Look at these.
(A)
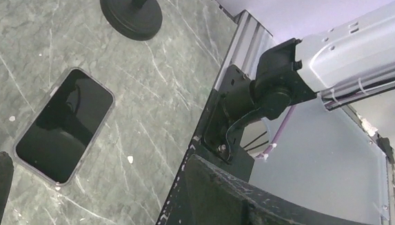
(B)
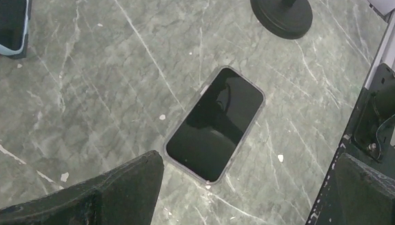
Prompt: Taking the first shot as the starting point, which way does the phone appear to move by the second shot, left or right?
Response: Right.

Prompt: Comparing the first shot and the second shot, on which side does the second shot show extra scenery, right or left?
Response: Left.

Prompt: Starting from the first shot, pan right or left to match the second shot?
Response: Left.

